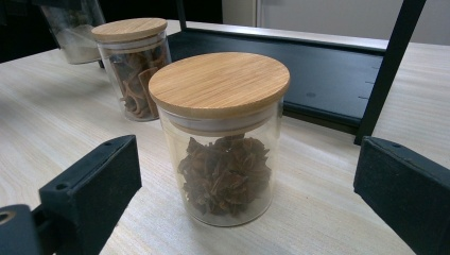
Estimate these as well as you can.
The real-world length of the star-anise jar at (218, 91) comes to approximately 10.1 cm.
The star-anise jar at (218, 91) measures 5.7 cm across.
